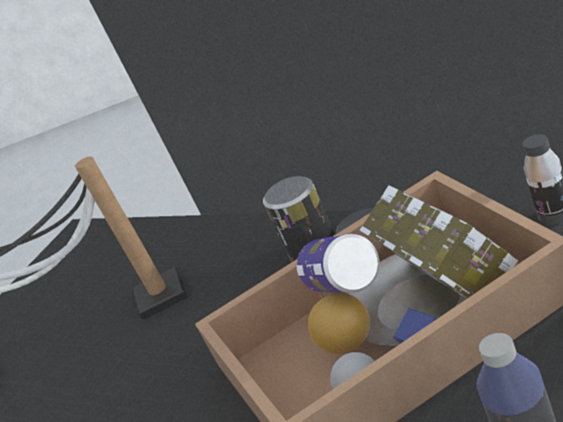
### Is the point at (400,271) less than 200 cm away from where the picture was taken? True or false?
true

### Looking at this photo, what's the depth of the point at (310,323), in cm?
about 105.6 cm

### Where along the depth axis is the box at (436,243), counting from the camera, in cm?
about 100.8 cm

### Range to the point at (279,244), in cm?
about 136.7 cm

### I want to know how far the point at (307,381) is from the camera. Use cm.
about 108.8 cm

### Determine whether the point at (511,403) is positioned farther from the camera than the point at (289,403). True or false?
false

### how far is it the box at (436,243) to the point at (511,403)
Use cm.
about 24.3 cm

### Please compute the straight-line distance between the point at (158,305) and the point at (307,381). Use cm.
about 33.2 cm

